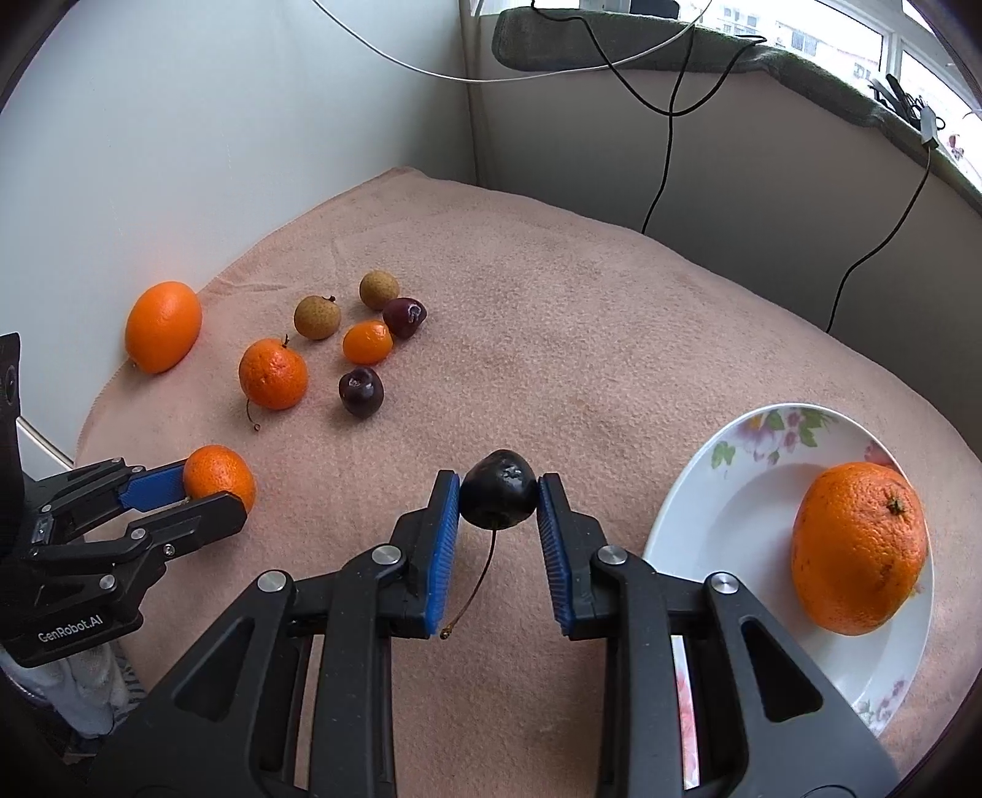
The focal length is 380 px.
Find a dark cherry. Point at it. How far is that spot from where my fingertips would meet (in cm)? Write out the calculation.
Where the fingertips would meet: pixel (496, 491), depth ≈ 12.9 cm
Dark cherry: pixel (359, 389), depth ≈ 17.3 cm
Ahead = object depth - fingertip depth = 17.3 - 12.9 = 4.4 cm
Right of the fingertips ≈ -6.5 cm
Down from the fingertips ≈ -3.6 cm
Distance = √(ahead² + right² + down²) = √(4.4² + (-6.5)² + (-3.6)²) = 8.6 cm
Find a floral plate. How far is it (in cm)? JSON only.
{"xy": [728, 514], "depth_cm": 12.5}
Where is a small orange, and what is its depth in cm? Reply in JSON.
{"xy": [213, 469], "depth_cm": 12.2}
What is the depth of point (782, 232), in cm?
27.0
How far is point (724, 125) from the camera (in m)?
0.24
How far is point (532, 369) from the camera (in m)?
0.19
